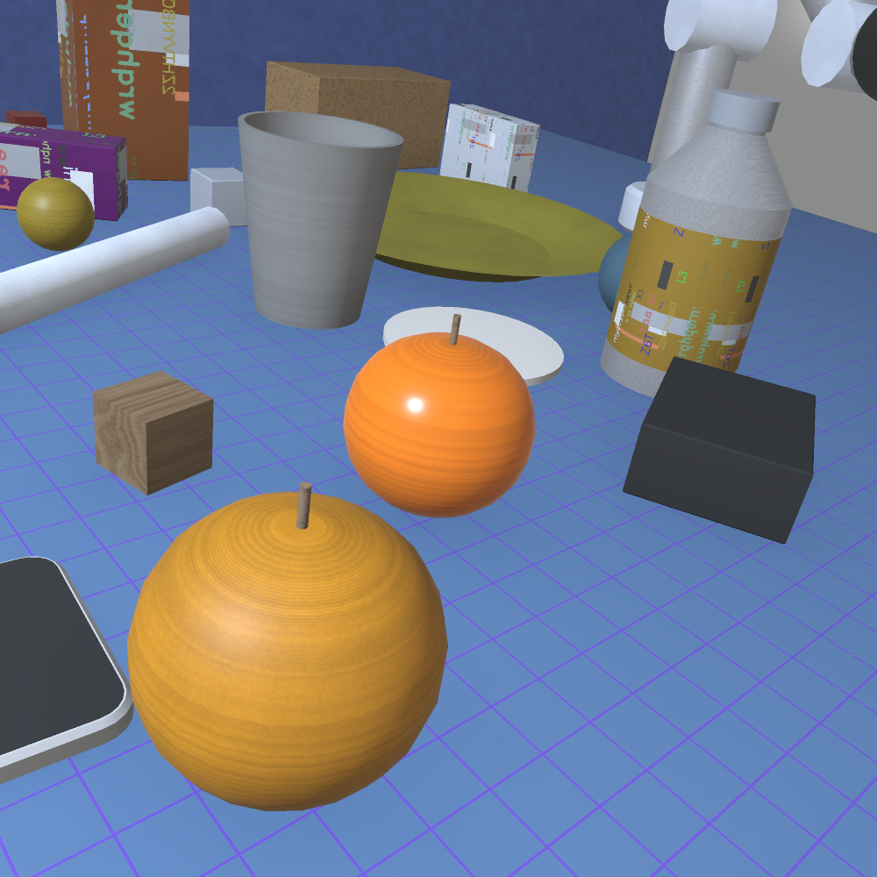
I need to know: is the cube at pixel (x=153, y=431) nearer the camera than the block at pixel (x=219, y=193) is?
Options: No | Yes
Yes
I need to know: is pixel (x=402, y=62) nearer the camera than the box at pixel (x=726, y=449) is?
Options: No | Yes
No
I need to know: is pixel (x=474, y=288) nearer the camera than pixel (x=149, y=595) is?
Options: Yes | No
No
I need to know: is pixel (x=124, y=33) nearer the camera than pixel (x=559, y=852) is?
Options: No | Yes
No
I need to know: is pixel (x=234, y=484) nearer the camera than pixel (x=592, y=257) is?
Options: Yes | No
Yes
